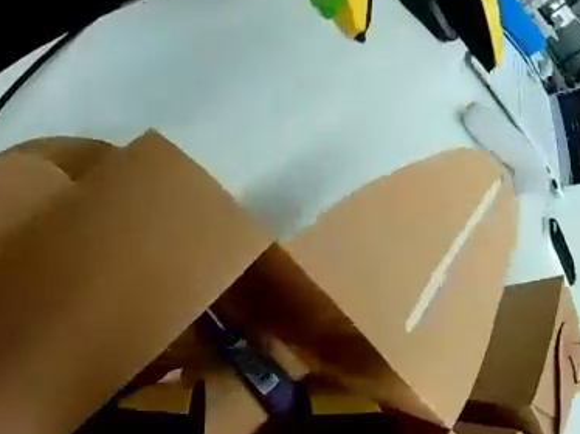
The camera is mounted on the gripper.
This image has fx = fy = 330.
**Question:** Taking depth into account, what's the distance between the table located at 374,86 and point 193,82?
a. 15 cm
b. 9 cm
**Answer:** a.

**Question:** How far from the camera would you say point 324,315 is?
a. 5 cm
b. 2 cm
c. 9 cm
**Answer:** c.

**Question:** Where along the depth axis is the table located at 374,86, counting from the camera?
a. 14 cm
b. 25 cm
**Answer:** b.

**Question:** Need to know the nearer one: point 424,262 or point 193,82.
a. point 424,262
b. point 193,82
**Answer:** a.

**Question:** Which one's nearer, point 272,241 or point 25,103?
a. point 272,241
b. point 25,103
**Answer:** a.

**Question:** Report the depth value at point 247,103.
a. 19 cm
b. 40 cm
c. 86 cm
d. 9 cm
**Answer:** a.

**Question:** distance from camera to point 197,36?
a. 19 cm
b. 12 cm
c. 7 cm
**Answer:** a.

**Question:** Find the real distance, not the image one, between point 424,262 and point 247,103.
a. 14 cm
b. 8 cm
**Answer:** a.

